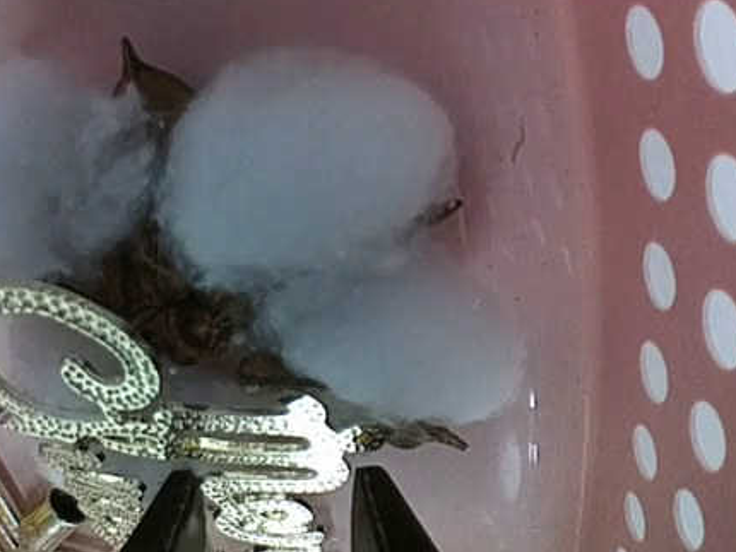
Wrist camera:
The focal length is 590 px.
The breadth of the cotton boll at <307, 154> is about 4 cm.
As far as I can tell, the cotton boll at <307, 154> is 8 cm from the camera.
